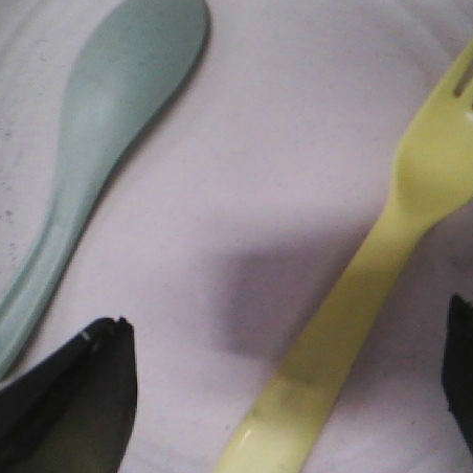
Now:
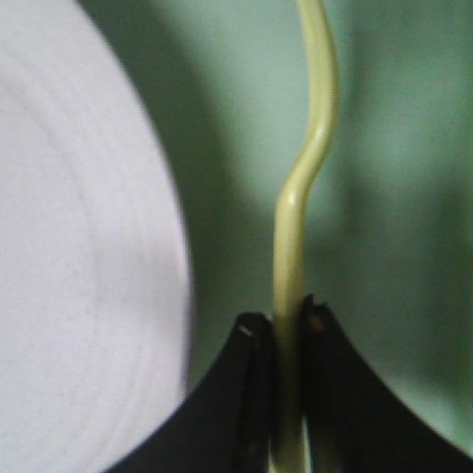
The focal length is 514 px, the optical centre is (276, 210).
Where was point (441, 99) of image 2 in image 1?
out of view
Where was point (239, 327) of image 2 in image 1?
on the gripper
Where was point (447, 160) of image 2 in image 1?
out of view
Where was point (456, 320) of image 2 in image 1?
out of view
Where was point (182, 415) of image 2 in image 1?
on the gripper
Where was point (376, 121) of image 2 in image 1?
out of view
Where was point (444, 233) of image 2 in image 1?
out of view
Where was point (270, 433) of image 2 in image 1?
on the gripper
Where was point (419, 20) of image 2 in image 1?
out of view
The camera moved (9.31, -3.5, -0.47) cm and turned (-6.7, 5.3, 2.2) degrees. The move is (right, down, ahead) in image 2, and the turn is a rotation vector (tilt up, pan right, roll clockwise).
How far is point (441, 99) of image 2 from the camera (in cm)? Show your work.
Same point in image 1: out of view, so can't triangulate
Depth by eye ≈ 13.5 cm
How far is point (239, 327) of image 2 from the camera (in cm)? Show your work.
Same point in image 1: it moves with the camera, so can't triangulate
Depth by eye ≈ 10.4 cm
